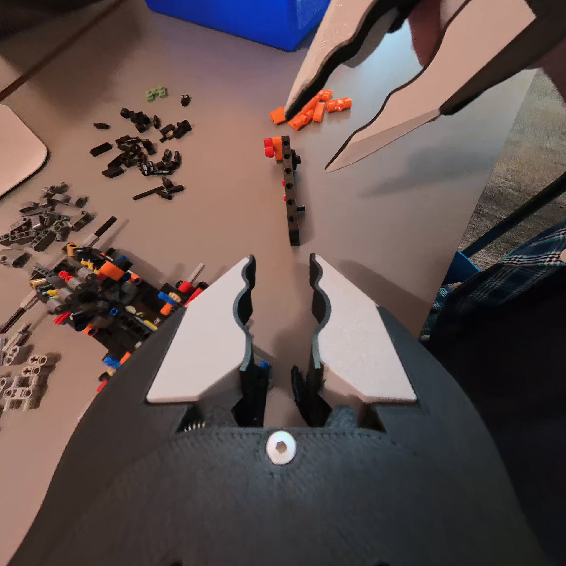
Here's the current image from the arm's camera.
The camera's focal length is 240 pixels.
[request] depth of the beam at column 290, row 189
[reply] Around 19.4 centimeters.
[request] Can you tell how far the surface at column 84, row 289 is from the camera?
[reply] Its depth is about 15.0 centimeters.
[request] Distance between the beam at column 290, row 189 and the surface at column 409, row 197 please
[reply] Around 10.6 centimeters, point to point.
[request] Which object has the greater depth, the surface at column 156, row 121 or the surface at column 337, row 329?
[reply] The surface at column 156, row 121 is further.
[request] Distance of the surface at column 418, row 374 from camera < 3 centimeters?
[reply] No
